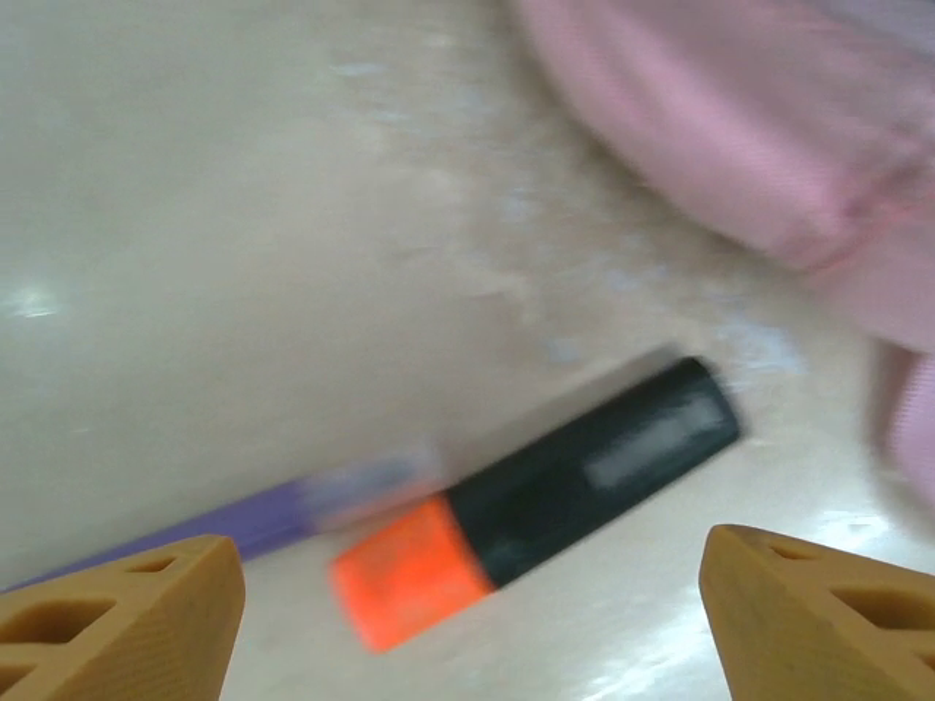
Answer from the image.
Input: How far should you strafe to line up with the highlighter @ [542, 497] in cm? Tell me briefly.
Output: Probably 1.8 centimetres to the right.
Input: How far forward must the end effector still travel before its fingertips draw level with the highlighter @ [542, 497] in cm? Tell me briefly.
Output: Estimated 3.4 centimetres.
